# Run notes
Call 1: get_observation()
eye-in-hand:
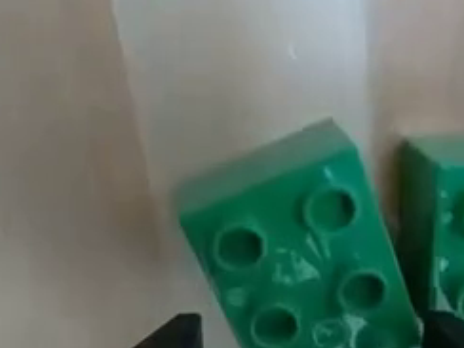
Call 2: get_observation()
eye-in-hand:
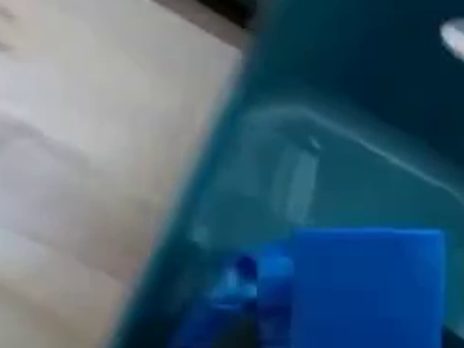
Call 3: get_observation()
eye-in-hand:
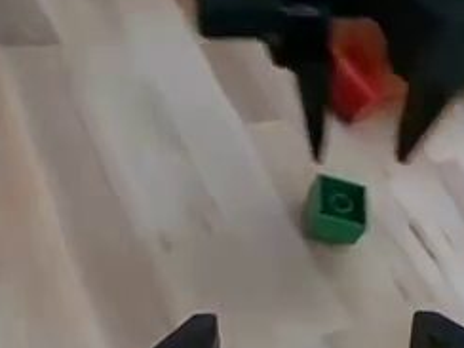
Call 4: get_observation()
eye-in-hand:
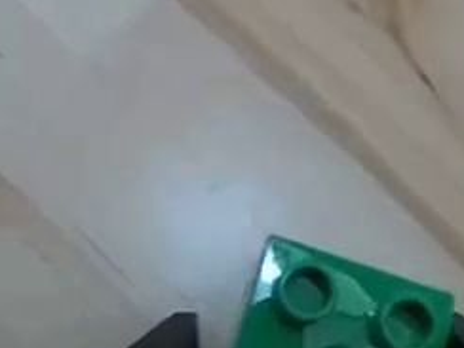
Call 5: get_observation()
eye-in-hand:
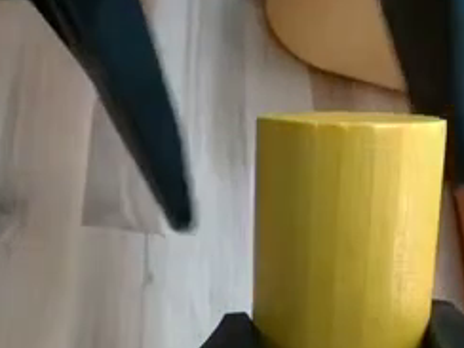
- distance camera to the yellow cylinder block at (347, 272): 87 millimeters
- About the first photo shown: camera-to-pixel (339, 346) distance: 109 millimeters
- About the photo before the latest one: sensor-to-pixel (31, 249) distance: 112 millimeters
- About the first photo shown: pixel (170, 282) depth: 127 millimeters
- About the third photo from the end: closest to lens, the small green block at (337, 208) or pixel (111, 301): pixel (111, 301)
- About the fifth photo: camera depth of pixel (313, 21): 381 millimeters
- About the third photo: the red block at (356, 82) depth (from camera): 427 millimeters
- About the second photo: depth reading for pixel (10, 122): 193 millimeters
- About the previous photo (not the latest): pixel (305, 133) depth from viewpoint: 123 millimeters
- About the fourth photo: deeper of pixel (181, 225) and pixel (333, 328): pixel (181, 225)
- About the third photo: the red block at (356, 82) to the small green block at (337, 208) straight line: 106 millimeters
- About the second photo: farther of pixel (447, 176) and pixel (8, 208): pixel (447, 176)
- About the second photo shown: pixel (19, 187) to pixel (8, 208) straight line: 7 millimeters
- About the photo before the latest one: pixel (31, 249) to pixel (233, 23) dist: 60 millimeters
